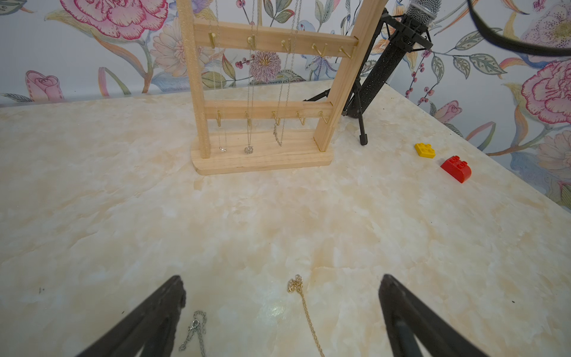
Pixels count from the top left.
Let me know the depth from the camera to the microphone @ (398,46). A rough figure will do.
380 mm
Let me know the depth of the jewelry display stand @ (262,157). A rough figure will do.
340 mm
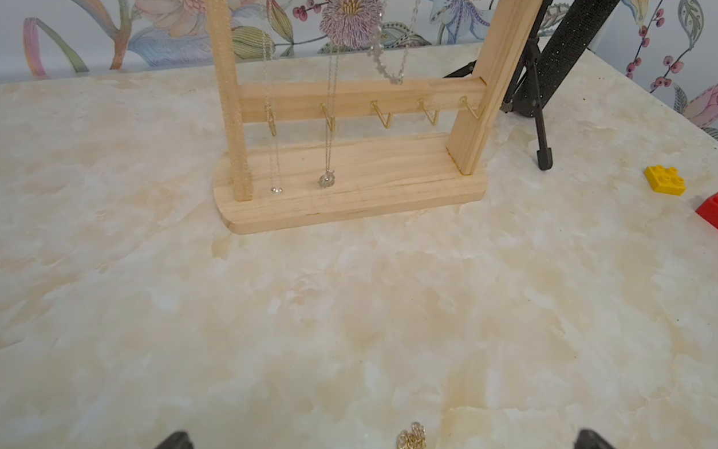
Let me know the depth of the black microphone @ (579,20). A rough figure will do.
396 mm
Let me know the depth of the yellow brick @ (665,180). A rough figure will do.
401 mm
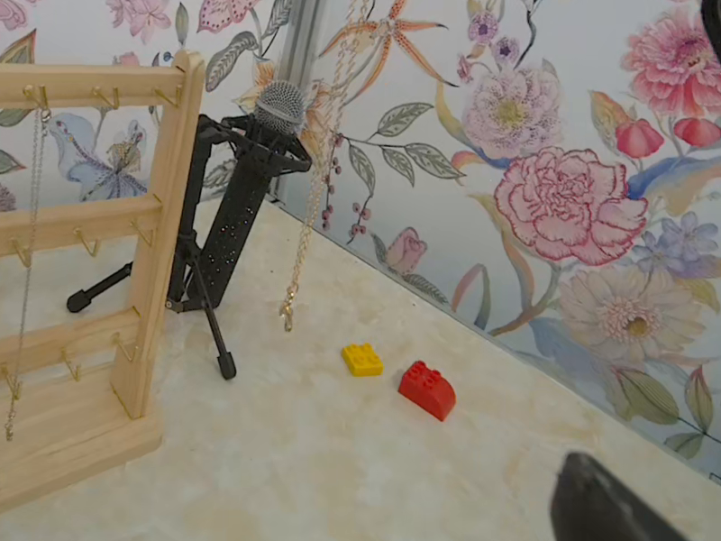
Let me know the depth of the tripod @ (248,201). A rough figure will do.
593 mm
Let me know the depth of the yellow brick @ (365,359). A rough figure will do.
640 mm
